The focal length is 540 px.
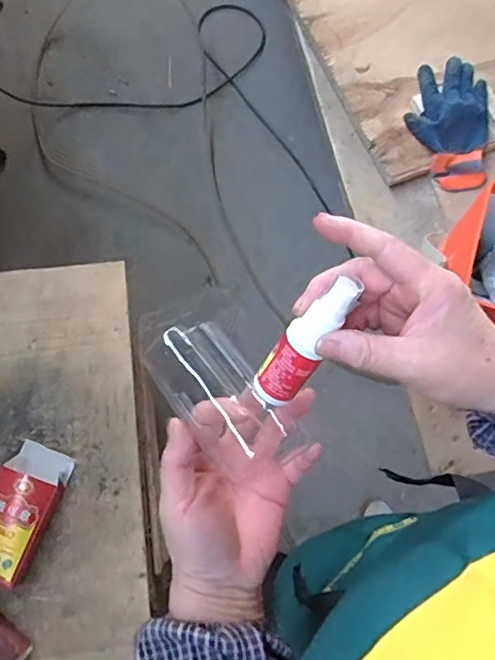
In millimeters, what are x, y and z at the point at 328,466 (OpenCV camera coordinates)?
(188, 315, 1257)

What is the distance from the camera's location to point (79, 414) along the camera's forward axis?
77.3 centimetres

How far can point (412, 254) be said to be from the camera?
1.016 feet

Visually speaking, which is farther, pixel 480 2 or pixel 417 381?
pixel 480 2

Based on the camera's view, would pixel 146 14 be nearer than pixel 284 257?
No

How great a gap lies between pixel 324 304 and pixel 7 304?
2.093 ft

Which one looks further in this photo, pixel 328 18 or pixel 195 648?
pixel 328 18

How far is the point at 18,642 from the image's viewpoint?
67.2 centimetres

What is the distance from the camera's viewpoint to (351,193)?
31.63 inches

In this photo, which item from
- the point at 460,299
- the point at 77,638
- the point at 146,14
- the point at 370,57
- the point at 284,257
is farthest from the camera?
the point at 146,14

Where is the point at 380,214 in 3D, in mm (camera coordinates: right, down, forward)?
(197, -172, 802)

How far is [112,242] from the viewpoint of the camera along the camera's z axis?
4.666 feet

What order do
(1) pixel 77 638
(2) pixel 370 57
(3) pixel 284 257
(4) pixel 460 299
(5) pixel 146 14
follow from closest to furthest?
(4) pixel 460 299 < (1) pixel 77 638 < (2) pixel 370 57 < (3) pixel 284 257 < (5) pixel 146 14

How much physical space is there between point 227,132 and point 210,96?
12.4cm

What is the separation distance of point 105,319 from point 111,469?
0.718ft

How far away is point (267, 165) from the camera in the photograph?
1.518m

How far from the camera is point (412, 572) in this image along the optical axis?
0.282m

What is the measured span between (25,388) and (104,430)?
0.130m

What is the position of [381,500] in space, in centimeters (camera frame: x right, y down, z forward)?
(30.6, 38.8, 124.6)

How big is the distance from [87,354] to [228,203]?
73.6cm

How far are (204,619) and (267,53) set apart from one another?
1714mm

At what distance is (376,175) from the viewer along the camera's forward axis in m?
0.805

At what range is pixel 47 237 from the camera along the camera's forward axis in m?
1.463
